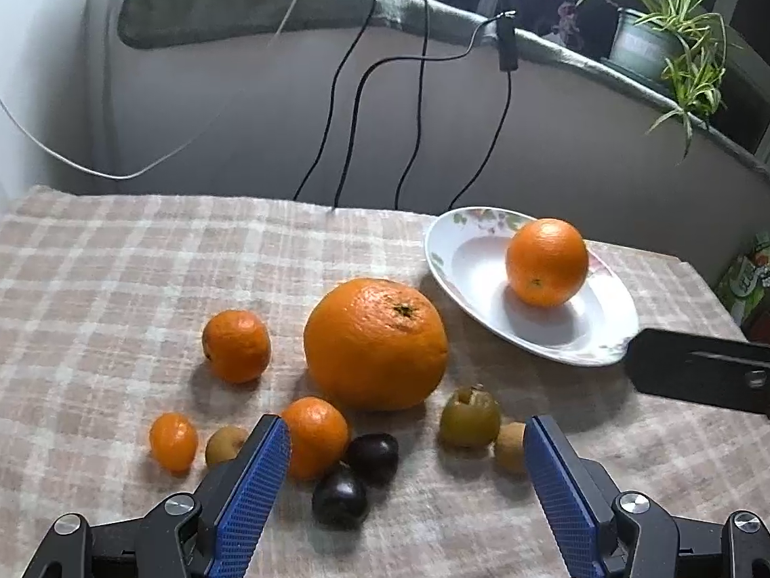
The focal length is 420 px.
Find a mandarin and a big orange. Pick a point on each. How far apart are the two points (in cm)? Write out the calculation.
Mandarin: pixel (236, 347), depth: about 19.5 cm
Big orange: pixel (375, 344), depth: about 18.9 cm
Gap in the image plane: about 7.1 cm
Depth gap = 19.5 - 18.9 = 0.6 cm
Total distance = sqrt(gap in the image plane^2 + depth gap^2) = sqrt(7.1^2 + 0.6^2) = 7.1 cm
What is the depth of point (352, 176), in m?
0.497
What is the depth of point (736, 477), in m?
0.232
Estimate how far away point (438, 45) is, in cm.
39.5
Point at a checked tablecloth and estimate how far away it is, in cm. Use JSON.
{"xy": [77, 268], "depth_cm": 22.8}
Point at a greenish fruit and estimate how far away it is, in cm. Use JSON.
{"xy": [470, 418], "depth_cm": 20.4}
